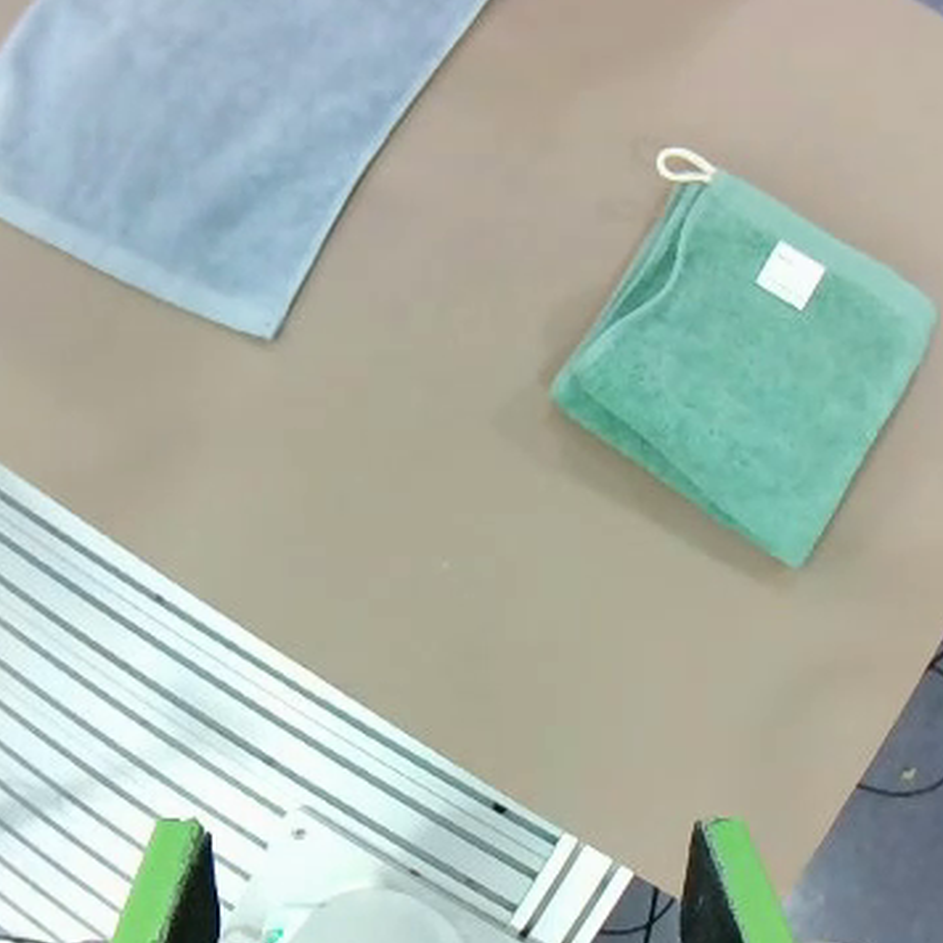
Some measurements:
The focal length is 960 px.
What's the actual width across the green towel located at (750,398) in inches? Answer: 6.7
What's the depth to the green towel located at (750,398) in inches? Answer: 19.9
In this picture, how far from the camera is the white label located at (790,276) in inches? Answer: 20.1
